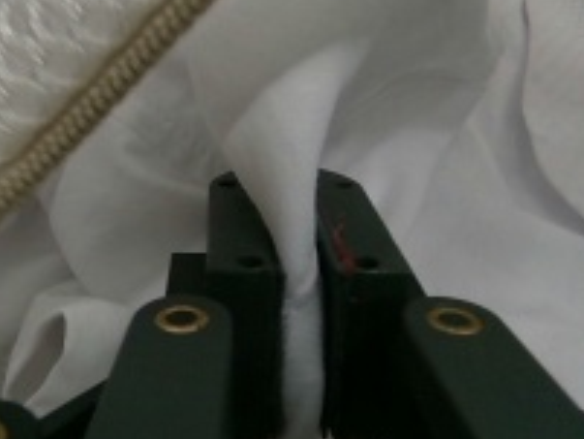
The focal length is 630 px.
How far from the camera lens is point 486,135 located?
0.735 ft

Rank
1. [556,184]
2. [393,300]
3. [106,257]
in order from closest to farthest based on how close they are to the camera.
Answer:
1. [393,300]
2. [106,257]
3. [556,184]

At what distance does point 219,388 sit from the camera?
61 mm

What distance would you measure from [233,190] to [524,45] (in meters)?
0.178

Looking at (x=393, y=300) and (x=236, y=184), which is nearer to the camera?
(x=393, y=300)

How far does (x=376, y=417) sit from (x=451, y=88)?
0.404 feet

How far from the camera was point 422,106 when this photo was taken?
0.597 ft

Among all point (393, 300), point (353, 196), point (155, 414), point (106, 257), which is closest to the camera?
point (155, 414)

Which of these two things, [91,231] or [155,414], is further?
[91,231]

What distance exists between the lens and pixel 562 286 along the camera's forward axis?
187 millimetres

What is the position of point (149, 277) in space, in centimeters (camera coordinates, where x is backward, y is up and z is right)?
(-15.2, -1.4, -3.5)

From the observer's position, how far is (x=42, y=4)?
0.211 feet

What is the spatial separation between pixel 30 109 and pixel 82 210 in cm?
9.1

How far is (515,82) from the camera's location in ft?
0.773

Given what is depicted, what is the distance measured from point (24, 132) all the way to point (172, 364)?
0.030m

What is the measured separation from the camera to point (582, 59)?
238 mm

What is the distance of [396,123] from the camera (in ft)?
0.589

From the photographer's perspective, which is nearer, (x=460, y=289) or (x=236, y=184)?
(x=236, y=184)

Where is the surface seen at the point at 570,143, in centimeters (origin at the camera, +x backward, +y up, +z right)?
(-22.4, 2.6, 9.3)

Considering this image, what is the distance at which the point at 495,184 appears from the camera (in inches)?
8.17

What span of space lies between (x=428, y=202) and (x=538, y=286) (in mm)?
38

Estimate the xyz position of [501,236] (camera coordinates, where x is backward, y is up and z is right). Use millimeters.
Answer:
(-195, -5, 61)

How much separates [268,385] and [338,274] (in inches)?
0.63
